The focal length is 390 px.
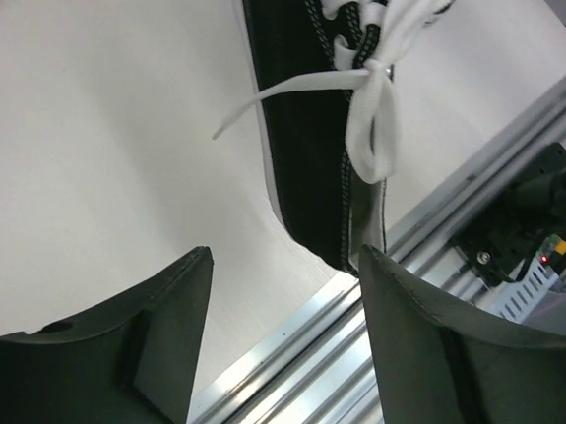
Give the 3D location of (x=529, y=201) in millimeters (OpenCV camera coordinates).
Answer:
(255, -11, 396)

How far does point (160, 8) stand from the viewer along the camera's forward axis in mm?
385

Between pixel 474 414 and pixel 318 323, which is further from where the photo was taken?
pixel 318 323

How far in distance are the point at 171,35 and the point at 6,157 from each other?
0.626 ft

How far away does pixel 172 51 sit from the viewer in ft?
1.25

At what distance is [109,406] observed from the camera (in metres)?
0.07

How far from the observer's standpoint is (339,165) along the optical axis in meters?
0.19

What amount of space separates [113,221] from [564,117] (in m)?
0.55

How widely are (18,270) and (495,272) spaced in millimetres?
456

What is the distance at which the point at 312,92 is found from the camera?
0.597ft

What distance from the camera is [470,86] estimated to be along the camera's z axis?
45.8cm

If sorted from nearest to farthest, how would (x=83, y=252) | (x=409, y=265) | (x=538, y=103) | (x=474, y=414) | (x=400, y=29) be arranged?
(x=474, y=414) < (x=400, y=29) < (x=83, y=252) < (x=409, y=265) < (x=538, y=103)

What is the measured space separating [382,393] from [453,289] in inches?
12.74

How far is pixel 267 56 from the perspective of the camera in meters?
0.19

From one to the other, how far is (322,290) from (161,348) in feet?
0.96

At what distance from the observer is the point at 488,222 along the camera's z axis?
0.42m

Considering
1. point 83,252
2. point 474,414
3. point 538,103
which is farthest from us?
point 538,103

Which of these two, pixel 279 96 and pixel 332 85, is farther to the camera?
pixel 279 96

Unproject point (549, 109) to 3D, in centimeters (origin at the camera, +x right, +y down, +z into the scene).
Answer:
(34.6, -13.3, 49.3)

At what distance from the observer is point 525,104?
474 mm

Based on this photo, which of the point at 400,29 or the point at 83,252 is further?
the point at 83,252

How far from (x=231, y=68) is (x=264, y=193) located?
134mm

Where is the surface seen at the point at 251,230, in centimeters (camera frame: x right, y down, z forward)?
(-3.0, 1.8, 36.8)
